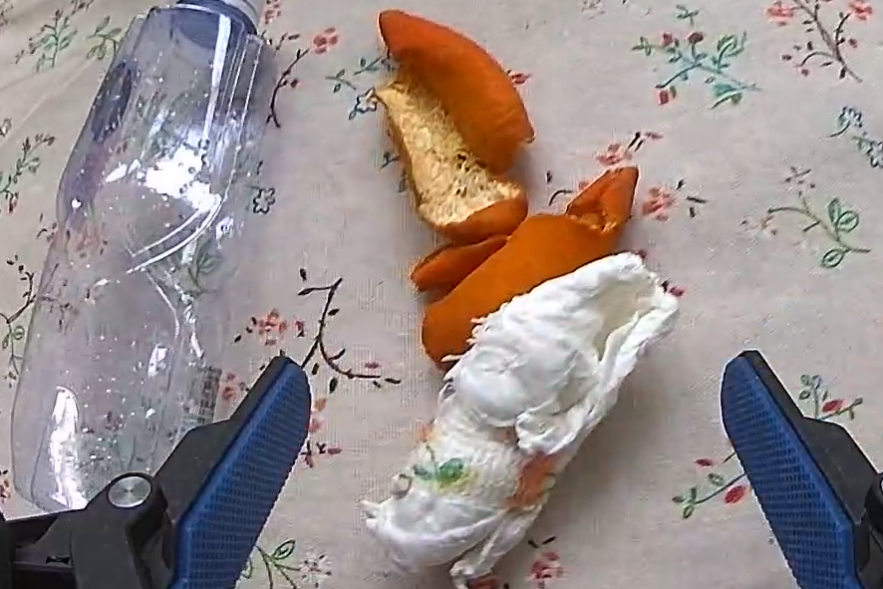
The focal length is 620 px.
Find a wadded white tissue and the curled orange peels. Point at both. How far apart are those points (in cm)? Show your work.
Wadded white tissue: at (528, 413), depth ≈ 12.4 cm
Curled orange peels: at (468, 135), depth ≈ 17.7 cm
Gap across the image ≈ 6.6 cm
Depth gap = 17.7 - 12.4 = 5.3 cm
Straight-line distance = sqrt(gap across the image^2 + depth gap^2) = sqrt(6.6^2 + 5.3^2) = 8.5 cm
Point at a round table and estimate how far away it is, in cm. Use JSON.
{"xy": [778, 65], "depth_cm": 19.0}
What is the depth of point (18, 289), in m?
0.18
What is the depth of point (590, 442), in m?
0.15
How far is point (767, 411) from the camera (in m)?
0.10
